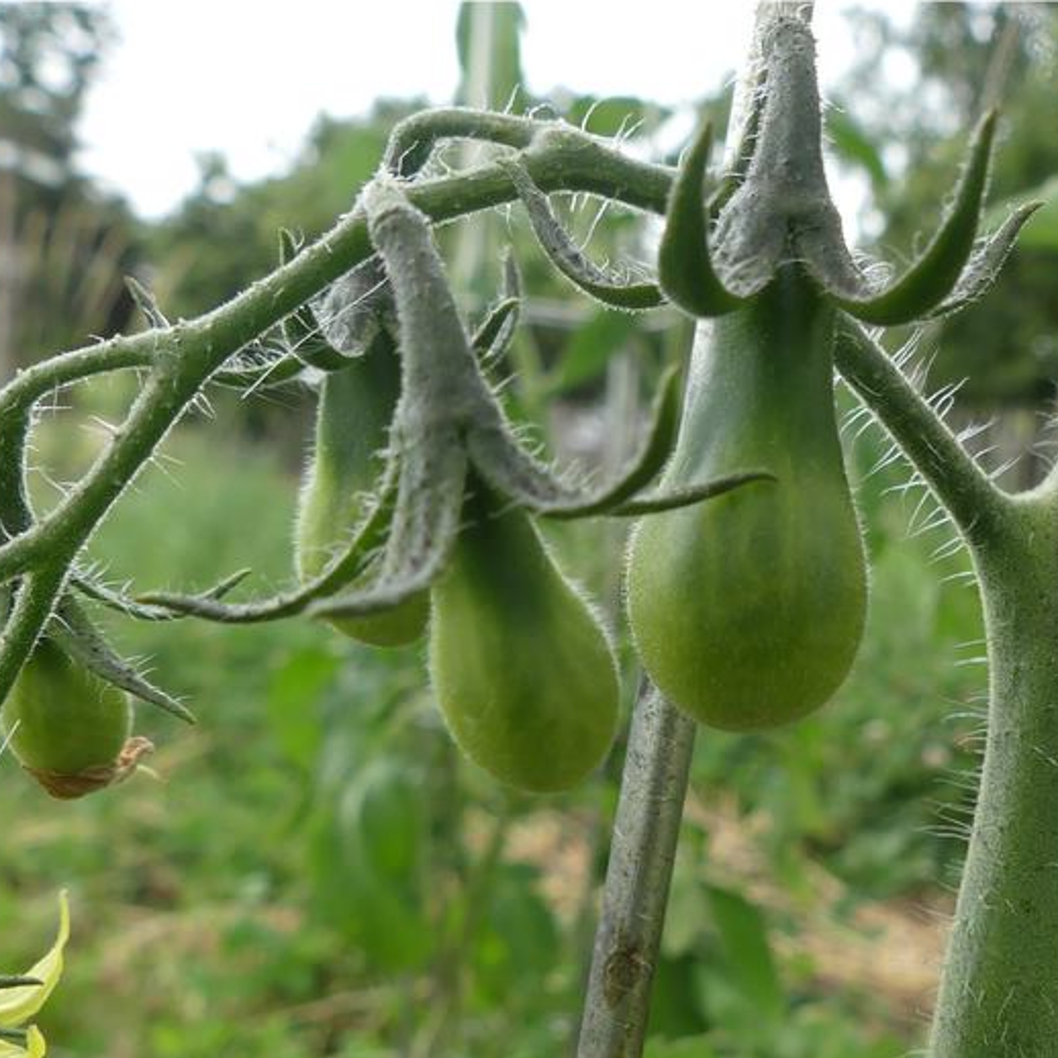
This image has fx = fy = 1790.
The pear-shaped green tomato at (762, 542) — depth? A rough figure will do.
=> 5 in
